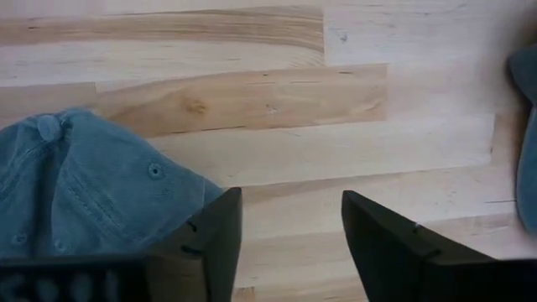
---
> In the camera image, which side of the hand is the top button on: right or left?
left
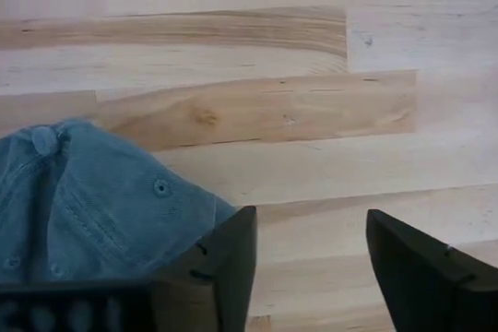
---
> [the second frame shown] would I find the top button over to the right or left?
left
